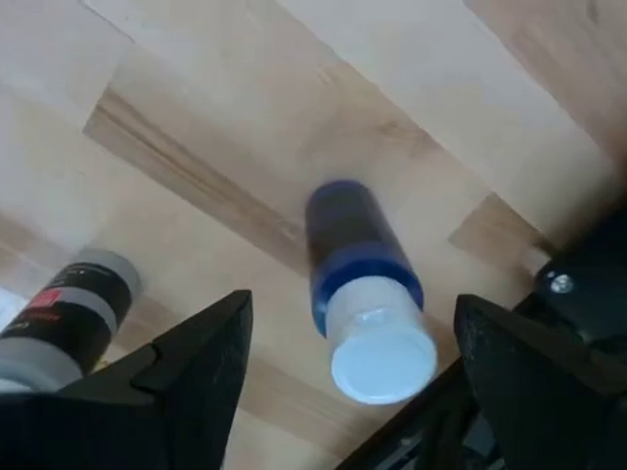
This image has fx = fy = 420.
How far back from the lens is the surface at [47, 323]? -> 14.7 cm
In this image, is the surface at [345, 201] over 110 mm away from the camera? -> yes
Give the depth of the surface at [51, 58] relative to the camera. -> 16.2 cm
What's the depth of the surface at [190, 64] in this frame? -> 16.6 cm
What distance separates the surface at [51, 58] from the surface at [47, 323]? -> 9.9 cm
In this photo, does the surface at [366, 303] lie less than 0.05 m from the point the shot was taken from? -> no
